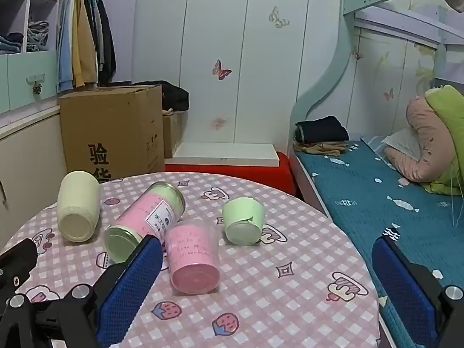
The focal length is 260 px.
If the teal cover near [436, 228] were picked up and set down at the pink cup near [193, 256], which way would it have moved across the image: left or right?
left

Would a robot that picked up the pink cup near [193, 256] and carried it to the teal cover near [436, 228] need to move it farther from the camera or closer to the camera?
farther

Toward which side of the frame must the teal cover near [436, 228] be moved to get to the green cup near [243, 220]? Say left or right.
left

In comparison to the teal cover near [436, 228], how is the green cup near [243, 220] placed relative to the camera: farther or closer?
closer

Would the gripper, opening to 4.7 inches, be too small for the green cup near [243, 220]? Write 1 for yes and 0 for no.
0

